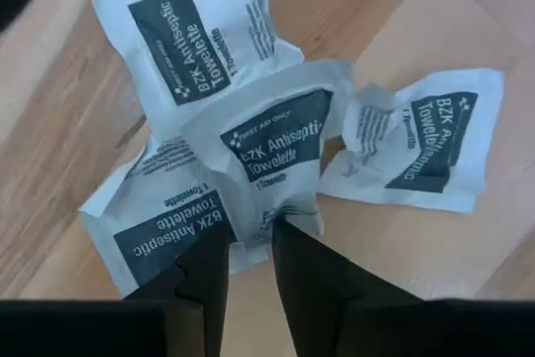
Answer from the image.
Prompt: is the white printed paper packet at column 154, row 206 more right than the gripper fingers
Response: No

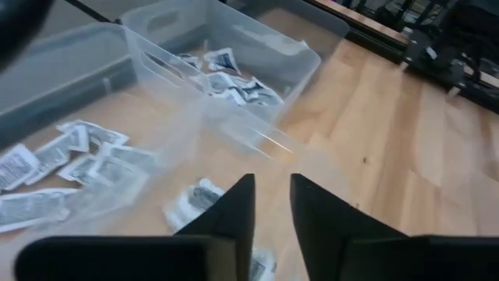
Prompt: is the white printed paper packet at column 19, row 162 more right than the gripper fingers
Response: No

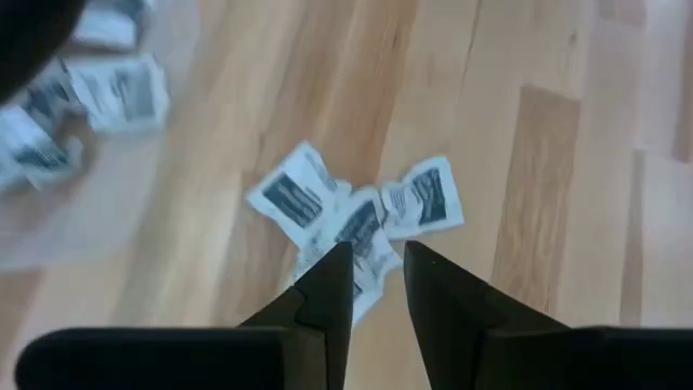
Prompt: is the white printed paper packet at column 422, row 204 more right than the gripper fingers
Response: Yes

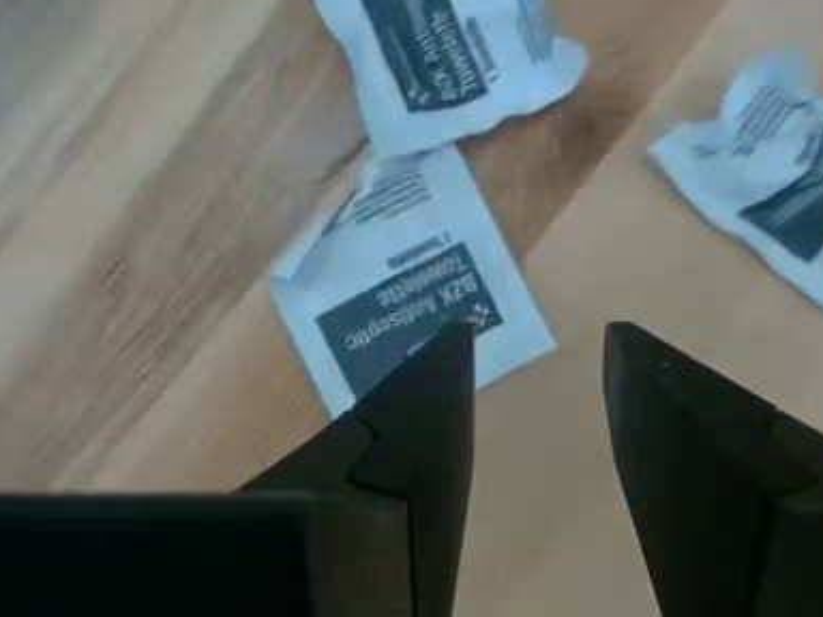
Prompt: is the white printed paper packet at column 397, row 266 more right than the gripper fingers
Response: No

